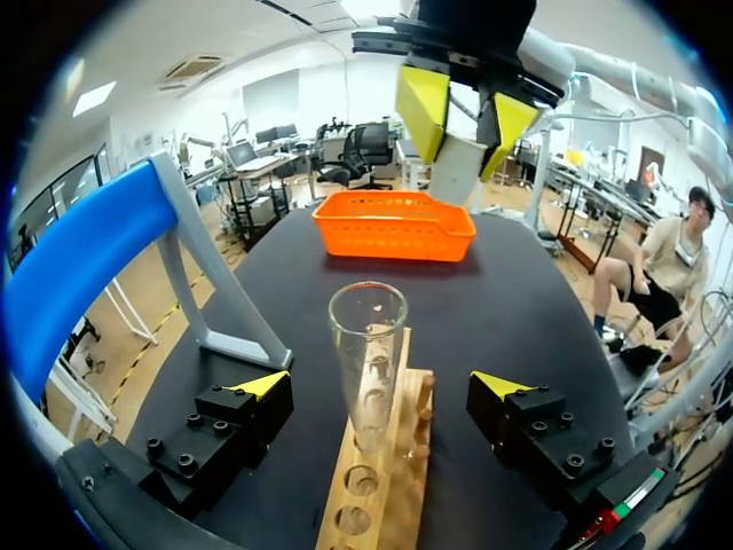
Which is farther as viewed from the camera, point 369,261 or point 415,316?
point 369,261

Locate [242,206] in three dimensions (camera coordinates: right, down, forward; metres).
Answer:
(-1.417, -0.830, 2.152)

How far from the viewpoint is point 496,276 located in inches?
16.08

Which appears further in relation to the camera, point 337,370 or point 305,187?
point 305,187

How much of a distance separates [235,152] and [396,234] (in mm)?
2050

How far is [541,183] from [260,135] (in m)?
5.721

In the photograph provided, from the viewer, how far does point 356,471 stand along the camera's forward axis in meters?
0.170

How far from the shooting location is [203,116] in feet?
10.280

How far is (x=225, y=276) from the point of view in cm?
19.7

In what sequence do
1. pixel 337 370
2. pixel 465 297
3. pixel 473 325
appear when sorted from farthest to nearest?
pixel 465 297
pixel 473 325
pixel 337 370

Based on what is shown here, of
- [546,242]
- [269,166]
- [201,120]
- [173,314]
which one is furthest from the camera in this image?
[201,120]

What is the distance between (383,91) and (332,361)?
16.943ft

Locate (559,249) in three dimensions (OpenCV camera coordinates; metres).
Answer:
(1.677, -0.346, 1.781)

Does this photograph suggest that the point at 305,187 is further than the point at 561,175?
Yes

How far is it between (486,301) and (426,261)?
5.45 inches

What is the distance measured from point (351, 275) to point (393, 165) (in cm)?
361.2

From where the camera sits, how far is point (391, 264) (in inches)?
17.41

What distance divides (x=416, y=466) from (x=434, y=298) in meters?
0.250

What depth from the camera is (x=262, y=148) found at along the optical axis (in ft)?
13.917

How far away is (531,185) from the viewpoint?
11.756 ft

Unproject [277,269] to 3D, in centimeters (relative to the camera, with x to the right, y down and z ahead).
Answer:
(-19.4, -3.2, 44.1)

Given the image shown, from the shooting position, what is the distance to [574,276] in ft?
5.239

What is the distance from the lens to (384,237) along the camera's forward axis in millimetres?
422
